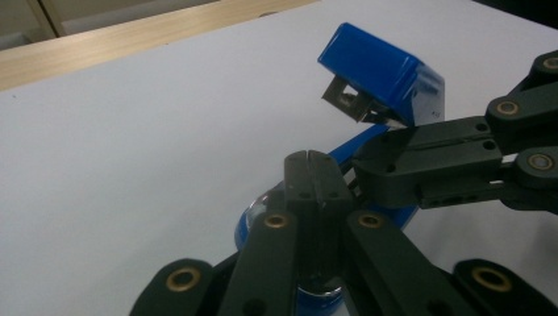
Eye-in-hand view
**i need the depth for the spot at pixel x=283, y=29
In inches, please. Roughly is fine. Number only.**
11

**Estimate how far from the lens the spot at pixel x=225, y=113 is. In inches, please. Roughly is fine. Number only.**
8

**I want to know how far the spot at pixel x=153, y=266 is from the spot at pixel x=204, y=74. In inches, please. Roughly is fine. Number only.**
6

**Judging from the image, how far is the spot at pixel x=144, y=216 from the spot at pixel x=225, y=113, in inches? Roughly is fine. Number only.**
3

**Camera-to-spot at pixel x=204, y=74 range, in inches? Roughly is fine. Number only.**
9

